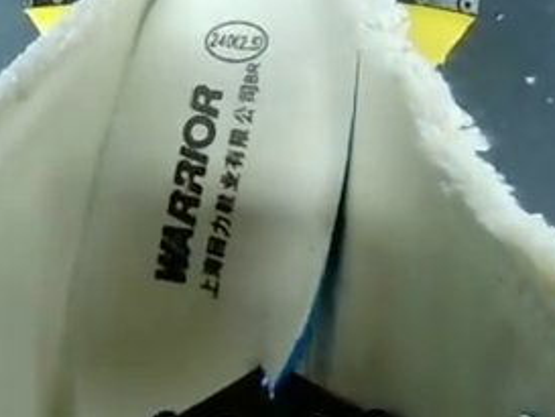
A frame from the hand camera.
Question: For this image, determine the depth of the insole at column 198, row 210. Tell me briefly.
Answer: Close to 9.8 centimeters.

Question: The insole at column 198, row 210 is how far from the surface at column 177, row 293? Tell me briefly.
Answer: Just about 2.0 centimeters.

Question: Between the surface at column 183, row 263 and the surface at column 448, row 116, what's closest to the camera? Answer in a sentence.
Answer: The surface at column 448, row 116 is closer.

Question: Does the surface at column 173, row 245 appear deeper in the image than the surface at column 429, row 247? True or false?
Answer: true

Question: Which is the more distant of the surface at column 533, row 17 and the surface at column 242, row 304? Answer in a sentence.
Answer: The surface at column 533, row 17 is the farther one.

